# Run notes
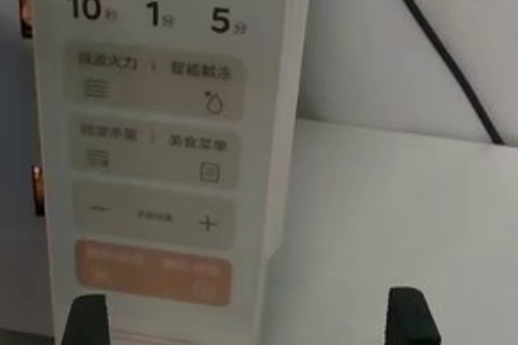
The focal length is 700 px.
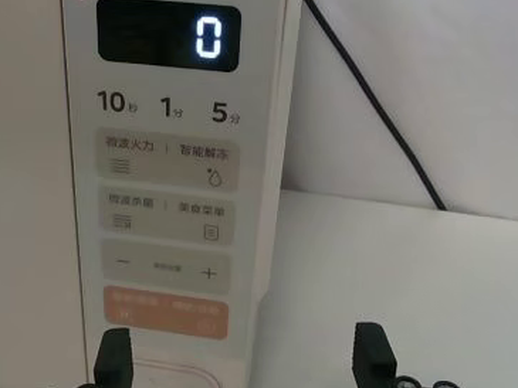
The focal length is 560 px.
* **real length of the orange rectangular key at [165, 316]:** 6.1 cm.
